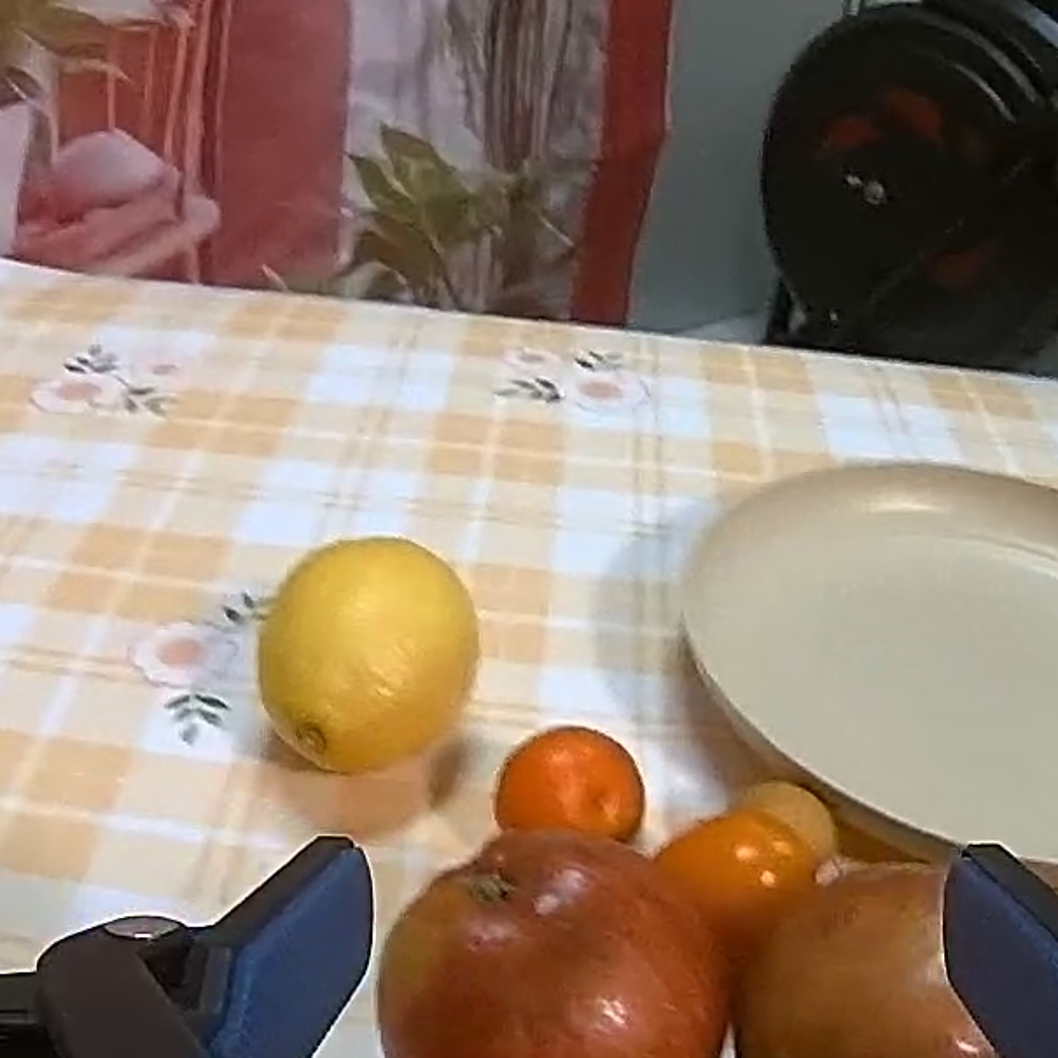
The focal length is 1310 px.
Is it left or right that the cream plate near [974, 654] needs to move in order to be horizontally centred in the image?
Left.

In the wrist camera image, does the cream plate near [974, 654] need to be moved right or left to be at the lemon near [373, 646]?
Left.

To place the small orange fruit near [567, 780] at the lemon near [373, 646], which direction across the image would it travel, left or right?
Left.

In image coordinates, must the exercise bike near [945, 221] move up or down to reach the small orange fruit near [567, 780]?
Down.

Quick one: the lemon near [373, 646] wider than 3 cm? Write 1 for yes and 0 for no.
1

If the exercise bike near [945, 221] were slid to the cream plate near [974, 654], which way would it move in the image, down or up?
Down.

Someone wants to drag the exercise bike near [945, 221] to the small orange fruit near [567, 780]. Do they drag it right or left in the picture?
Left.

